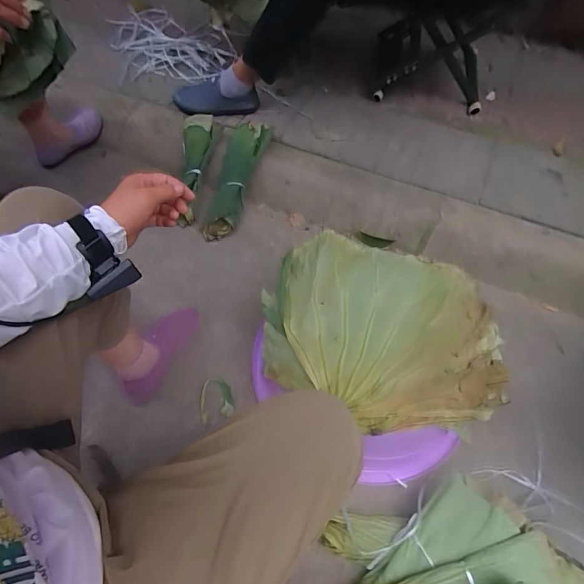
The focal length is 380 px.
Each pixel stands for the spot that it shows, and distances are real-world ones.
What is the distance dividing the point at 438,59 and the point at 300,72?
1.441 feet

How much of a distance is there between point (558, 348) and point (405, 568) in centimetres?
65.1

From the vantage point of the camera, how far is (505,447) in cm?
87.4

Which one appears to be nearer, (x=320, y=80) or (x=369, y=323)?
(x=369, y=323)

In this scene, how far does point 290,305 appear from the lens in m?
0.74

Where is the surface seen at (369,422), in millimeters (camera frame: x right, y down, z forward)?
(120, 208, 612)

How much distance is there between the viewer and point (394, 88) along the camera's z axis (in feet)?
4.24

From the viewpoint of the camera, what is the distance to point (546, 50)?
147.4 centimetres

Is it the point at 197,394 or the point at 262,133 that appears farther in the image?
the point at 262,133

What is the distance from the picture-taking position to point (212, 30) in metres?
1.52

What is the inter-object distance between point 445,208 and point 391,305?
474 millimetres

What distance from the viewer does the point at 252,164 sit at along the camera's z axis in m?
1.17

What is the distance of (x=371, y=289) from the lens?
756mm

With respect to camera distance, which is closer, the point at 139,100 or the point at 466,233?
the point at 466,233

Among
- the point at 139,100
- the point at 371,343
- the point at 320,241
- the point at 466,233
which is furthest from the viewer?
the point at 139,100

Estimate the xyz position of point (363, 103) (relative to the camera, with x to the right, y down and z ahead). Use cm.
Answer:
(22.6, -61.7, 132.6)

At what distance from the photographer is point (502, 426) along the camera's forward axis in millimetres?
897

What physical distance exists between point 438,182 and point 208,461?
111.3 cm

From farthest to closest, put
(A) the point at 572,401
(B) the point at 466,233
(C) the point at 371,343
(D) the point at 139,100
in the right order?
(D) the point at 139,100, (B) the point at 466,233, (A) the point at 572,401, (C) the point at 371,343

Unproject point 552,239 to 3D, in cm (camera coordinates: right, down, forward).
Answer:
(65.8, -13.2, 106.4)

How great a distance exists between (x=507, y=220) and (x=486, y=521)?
74.1 centimetres

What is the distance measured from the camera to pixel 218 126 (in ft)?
3.82

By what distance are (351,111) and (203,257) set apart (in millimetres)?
731
